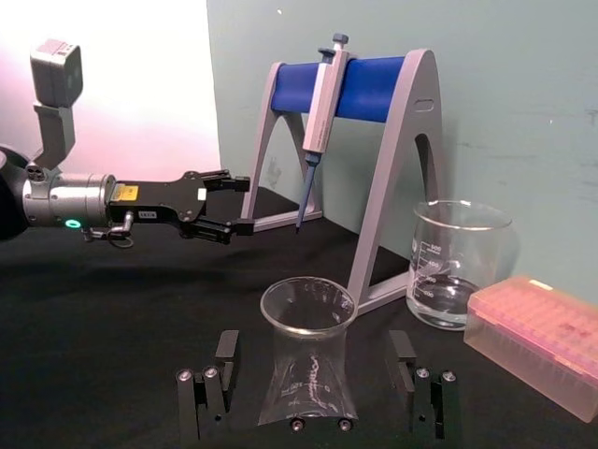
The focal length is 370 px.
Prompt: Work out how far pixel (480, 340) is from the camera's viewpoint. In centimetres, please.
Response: 34.9 centimetres

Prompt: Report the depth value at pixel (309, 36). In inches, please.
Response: 25.3 inches

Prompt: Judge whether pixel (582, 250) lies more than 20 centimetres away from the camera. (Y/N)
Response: Y

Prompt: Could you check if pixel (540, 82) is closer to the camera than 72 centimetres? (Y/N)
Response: Y

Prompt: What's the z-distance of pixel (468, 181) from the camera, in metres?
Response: 0.435 metres

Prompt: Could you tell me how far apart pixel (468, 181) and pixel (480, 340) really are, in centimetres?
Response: 18.4 centimetres

